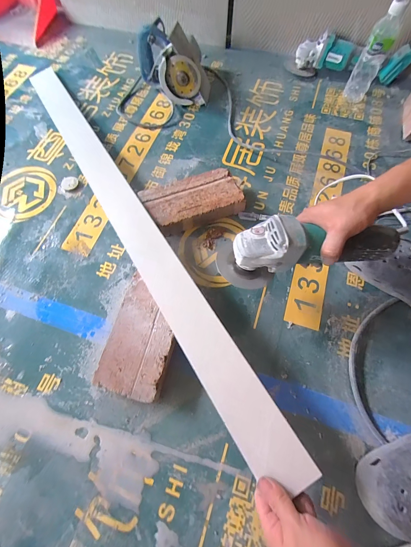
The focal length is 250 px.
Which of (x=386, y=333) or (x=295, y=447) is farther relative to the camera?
(x=386, y=333)

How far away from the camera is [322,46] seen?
68.4 cm

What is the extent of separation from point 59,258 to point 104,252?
9.7 centimetres

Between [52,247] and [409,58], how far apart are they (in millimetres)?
1046

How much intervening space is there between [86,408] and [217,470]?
0.782ft

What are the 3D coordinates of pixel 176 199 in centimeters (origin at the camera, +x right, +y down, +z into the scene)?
(-6.2, -15.9, 53.2)

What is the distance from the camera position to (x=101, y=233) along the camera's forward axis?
1.822 ft

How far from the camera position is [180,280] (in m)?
0.437

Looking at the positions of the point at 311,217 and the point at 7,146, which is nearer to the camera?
the point at 311,217

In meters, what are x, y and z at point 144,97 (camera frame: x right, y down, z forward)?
(-0.180, -0.520, 0.725)

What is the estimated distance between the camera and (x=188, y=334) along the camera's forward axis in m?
0.406

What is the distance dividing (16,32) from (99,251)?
927 millimetres

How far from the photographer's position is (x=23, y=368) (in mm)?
450

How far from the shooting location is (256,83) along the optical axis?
742 mm

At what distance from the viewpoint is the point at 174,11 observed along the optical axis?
0.761 m

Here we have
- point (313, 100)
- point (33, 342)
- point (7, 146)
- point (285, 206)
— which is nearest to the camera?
point (33, 342)

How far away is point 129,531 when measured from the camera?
0.367 metres

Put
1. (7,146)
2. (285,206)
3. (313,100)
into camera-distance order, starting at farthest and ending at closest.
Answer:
(313,100) > (7,146) > (285,206)

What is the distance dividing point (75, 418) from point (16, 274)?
31.7 cm

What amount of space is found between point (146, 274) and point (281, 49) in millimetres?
931

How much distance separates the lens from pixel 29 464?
0.396 metres

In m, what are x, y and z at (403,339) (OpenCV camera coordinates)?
(0.374, 0.125, 0.468)

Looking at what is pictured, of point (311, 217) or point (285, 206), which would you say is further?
point (285, 206)
